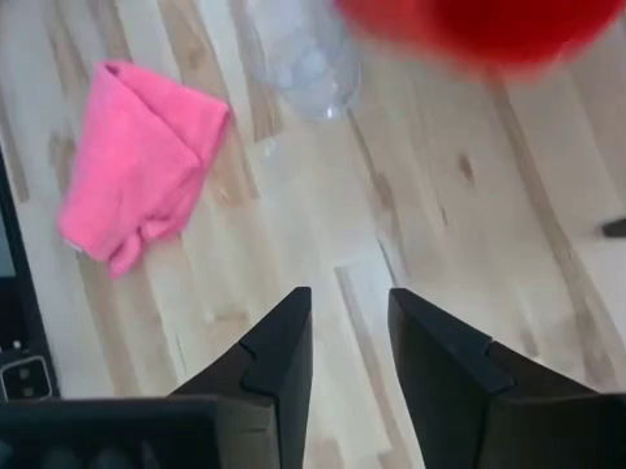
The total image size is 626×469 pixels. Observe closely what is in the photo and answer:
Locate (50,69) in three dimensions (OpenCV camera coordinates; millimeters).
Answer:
(-280, -176, 453)

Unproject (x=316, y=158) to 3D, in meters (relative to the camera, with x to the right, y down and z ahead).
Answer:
(0.003, -0.066, 0.366)

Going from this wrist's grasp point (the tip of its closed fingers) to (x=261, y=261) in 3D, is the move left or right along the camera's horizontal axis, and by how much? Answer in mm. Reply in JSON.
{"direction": "left", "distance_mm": 59}

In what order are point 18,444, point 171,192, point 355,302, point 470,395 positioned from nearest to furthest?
1. point 18,444
2. point 470,395
3. point 355,302
4. point 171,192

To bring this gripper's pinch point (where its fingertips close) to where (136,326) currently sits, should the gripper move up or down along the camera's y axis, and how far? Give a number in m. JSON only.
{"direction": "down", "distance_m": 0.071}

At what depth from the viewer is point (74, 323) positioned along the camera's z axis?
43.7 cm

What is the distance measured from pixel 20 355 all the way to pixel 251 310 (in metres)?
0.243

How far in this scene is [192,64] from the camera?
40.3cm

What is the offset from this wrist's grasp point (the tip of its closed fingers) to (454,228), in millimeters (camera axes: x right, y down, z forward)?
(99, -23, 222)

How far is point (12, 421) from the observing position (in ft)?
0.112

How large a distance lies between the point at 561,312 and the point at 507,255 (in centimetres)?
5.5

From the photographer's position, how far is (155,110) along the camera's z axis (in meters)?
0.400

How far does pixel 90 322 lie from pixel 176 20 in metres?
0.312

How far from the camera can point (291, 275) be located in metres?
0.370

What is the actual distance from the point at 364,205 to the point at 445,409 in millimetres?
286

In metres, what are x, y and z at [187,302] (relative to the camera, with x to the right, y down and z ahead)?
(-0.118, 0.064, 0.400)

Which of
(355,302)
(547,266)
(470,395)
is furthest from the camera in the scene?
(355,302)

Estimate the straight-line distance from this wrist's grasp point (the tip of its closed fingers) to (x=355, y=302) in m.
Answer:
0.249

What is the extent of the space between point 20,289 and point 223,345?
0.246 meters

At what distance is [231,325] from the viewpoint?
0.386m

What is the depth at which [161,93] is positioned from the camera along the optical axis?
1.313ft

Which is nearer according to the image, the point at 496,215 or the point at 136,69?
the point at 496,215

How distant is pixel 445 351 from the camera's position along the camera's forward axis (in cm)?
7.3

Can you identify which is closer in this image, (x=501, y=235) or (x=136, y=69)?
(x=501, y=235)

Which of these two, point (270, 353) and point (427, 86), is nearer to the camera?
point (270, 353)

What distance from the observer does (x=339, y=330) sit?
35.7cm

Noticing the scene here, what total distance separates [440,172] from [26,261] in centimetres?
43.2
